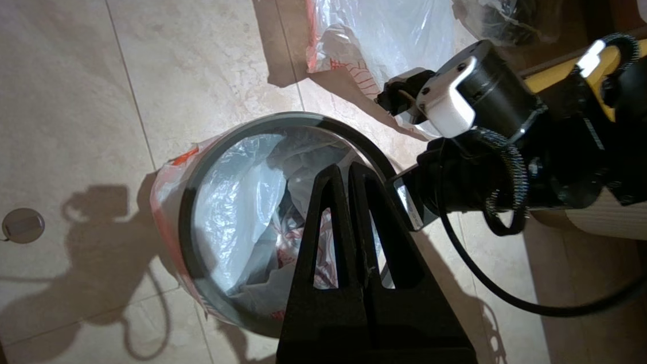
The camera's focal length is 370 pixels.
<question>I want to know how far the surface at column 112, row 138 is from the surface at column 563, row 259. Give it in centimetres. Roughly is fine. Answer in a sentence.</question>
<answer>A straight line from the surface at column 112, row 138 to the surface at column 563, row 259 would be 110 cm long.</answer>
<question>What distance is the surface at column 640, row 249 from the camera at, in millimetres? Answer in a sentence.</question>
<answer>The range from the camera to the surface at column 640, row 249 is 1077 mm.</answer>
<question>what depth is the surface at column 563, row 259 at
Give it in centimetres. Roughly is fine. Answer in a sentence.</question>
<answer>The distance between the lens and the surface at column 563, row 259 is 100 cm.</answer>
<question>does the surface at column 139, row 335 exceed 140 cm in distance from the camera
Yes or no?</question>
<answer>No.</answer>
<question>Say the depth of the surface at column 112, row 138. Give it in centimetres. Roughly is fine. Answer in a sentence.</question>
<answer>Measured from the camera, the surface at column 112, row 138 is 66 cm away.</answer>
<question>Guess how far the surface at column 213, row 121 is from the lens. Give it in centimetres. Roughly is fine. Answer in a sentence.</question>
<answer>Seen from the camera, the surface at column 213, row 121 lies at a depth of 72 cm.</answer>
